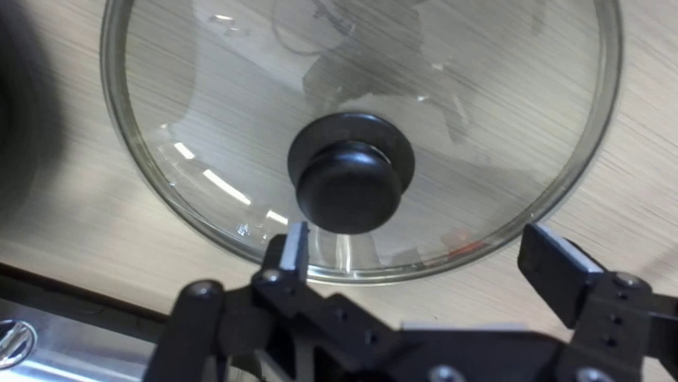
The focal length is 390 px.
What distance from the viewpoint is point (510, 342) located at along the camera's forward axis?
3.61 inches

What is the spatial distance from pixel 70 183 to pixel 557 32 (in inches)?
11.43

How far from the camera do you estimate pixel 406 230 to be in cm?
25.8

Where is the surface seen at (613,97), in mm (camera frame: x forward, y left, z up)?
(186, -130, 45)

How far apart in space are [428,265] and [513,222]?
0.063 m

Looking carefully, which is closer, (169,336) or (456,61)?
(169,336)

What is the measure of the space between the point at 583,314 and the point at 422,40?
130mm

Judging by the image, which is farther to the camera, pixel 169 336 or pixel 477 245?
pixel 477 245

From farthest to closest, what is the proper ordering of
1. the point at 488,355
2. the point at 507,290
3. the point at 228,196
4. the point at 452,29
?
the point at 507,290, the point at 228,196, the point at 452,29, the point at 488,355

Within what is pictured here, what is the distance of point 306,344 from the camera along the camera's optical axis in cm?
9.4

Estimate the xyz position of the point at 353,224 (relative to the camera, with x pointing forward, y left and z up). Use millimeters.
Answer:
(187, -6, -15)

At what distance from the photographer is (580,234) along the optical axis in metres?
0.252

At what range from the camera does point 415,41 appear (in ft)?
0.581

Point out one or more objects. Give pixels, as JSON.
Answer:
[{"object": "glass lid", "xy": [466, 106]}]

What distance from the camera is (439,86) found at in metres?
0.190

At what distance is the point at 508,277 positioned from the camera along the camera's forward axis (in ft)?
0.952

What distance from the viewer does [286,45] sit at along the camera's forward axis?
182mm

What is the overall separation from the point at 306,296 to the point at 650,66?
18.8 cm
